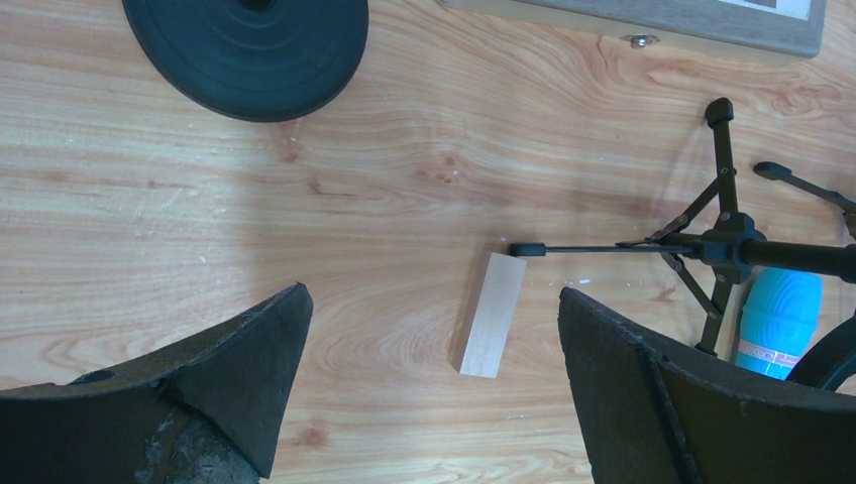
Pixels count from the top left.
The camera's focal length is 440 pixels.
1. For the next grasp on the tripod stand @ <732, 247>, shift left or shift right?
right
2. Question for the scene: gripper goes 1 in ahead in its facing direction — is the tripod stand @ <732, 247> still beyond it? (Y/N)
Y
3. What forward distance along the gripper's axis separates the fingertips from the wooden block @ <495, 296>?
about 6.1 cm
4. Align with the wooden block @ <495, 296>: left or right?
right
